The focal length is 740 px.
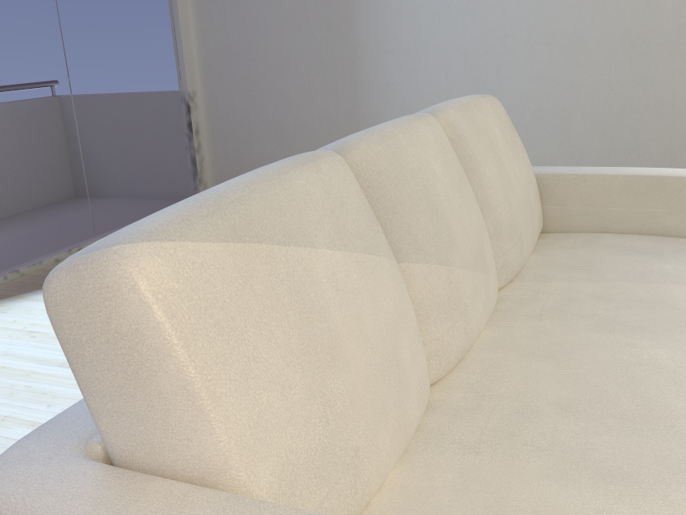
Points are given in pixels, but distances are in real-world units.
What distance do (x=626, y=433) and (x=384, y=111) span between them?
138 inches

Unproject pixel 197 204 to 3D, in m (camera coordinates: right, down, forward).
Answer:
(-0.19, -0.07, 0.97)

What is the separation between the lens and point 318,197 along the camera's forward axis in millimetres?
1169

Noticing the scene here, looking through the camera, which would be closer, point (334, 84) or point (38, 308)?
point (38, 308)

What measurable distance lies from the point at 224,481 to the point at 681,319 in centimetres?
124

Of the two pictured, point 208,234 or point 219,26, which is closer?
point 208,234

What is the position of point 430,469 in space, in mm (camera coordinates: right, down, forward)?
(137, 332, 1169)

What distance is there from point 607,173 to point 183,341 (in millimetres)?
1906

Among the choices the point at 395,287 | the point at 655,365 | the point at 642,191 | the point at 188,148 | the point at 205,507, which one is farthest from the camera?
the point at 188,148

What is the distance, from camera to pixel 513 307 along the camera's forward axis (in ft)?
6.01

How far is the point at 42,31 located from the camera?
3.82 metres

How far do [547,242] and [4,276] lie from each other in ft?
8.70

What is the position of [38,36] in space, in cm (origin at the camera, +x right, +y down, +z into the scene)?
(-156, -113, 379)

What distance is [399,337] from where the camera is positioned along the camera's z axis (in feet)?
4.10

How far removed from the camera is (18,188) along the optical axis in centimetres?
374

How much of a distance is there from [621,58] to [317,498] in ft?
11.8

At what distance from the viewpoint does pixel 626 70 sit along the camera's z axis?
12.9ft

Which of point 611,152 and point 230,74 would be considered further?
point 230,74

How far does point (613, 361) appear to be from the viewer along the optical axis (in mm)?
1484

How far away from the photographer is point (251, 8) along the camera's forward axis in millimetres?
4702

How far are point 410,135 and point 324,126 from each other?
10.5 ft

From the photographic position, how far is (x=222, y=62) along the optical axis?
4897mm

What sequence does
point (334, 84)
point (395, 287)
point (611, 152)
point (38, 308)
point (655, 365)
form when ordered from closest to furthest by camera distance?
point (395, 287) < point (655, 365) < point (38, 308) < point (611, 152) < point (334, 84)
